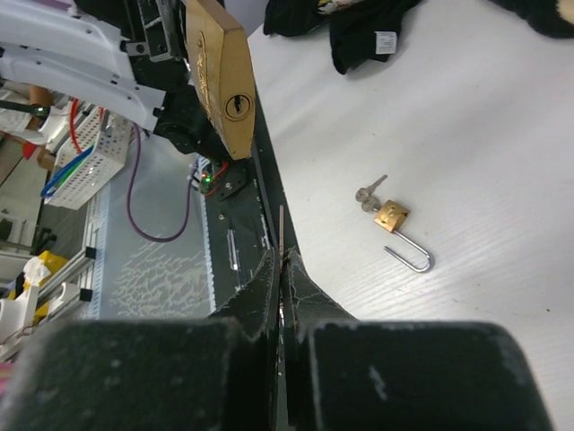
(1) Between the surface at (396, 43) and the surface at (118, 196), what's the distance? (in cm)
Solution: approx 71.1 cm
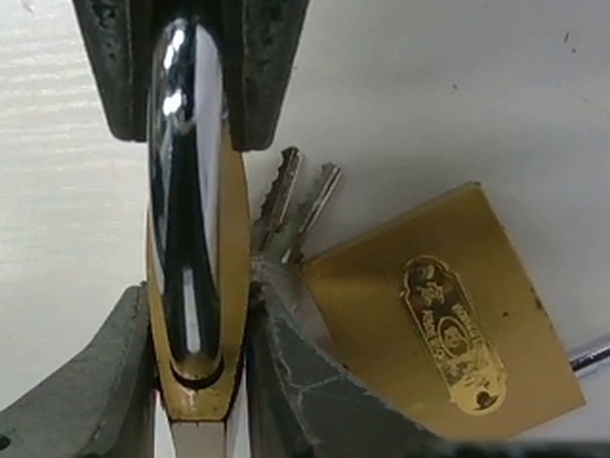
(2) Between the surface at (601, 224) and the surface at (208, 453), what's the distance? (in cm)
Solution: approx 11.3 cm
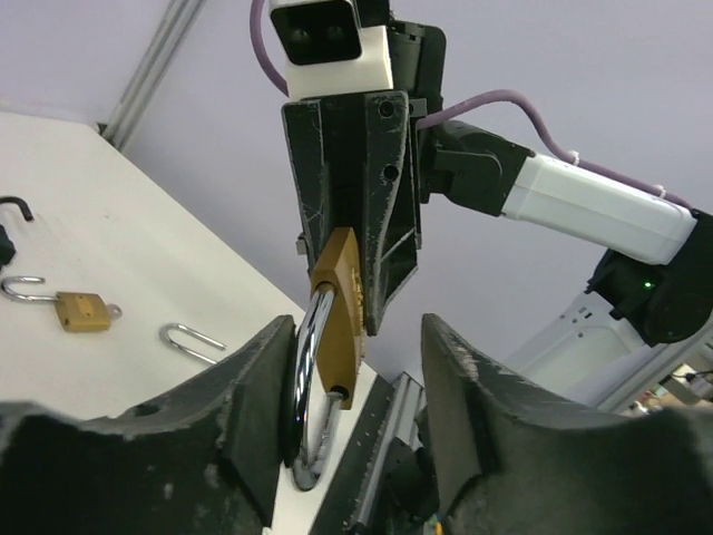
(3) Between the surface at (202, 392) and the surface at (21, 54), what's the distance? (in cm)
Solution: approx 78.2 cm
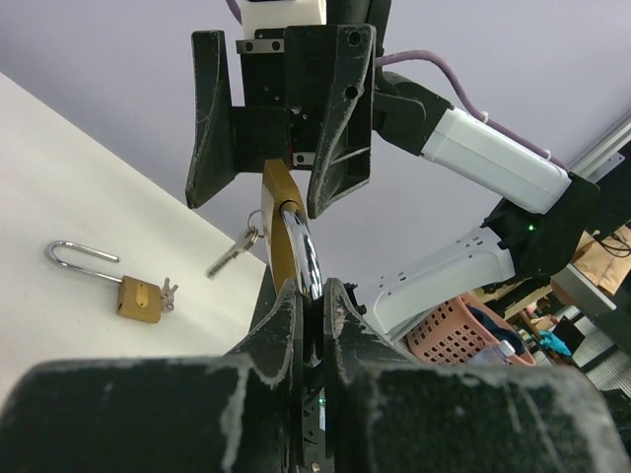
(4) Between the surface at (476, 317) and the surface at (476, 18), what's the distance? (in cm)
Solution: approx 63.6 cm
